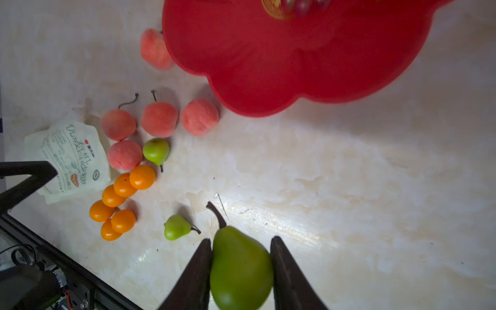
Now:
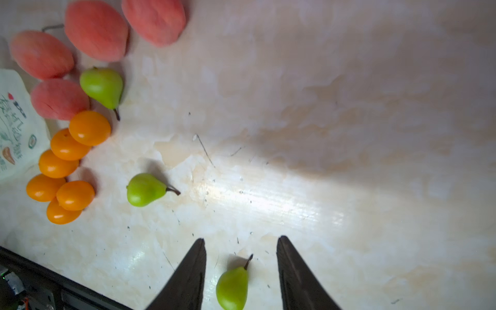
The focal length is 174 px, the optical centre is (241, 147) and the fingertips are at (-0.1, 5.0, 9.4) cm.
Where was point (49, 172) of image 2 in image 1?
[108, 202]
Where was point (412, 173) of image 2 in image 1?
[367, 251]
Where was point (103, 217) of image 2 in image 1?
[139, 239]
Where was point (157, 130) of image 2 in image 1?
[189, 184]
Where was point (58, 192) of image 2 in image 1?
[112, 217]
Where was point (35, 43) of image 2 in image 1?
[118, 119]
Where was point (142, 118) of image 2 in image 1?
[179, 174]
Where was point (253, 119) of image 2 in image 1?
[258, 192]
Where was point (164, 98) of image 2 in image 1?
[197, 164]
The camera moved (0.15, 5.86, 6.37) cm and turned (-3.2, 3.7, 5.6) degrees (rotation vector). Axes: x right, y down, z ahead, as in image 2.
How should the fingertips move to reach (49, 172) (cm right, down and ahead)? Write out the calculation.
In image 1: (108, 202)
Lens distortion: small
Corrected for the turn = (108, 202) rotated by (3.2, -3.7, -5.6) degrees = (98, 208)
Shift in x = 98 - 49 = 49 px
Pixels from centre = 98 - 241 = -143 px
Depth = (focal length · move right - pixels from centre · move ahead) / shift = (174 · 0.15 - (-143) · 6.37) / 49 = (26.1 - (-910.91)) / 49 = 937.01 / 49 = 19.1 cm
Right of the camera ≈ -21.0 cm
Down from the camera ≈ 2.6 cm
From the fingertips = (right, down, depth) - fingertips = (-21.0, 2.6, 19.1) - (-0.1, 5.0, 9.4) = (-20.9, -2.4, 9.7) cm
Between the fingers? no
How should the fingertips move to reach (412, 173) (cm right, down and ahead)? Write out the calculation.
In image 1: (367, 251)
Lens distortion: small
Corrected for the turn = (367, 251) rotated by (3.2, -3.7, -5.6) degrees = (356, 223)
Shift in x = 356 - 412 = -56 px
Pixels from centre = 356 - 241 = 115 px
Depth = (focal length · move right - pixels from centre · move ahead) / shift = (174 · 0.15 - 115 · 6.37) / (-56) = (26.1 - 732.55) / (-56) = -706.45 / (-56) = 12.6 cm
Right of the camera = (x - centre x) · depth / focal length = (412 - 241) · 12.6 / 174 = 12.4 cm
Down from the camera = (y - centre y) · depth / focal length = (173 - 147) · 12.6 / 174 = 1.9 cm
From the fingertips = (right, down, depth) - fingertips = (12.4, 1.9, 12.6) - (-0.1, 5.0, 9.4) = (12.5, -3.1, 3.2) cm
Between the fingers? no
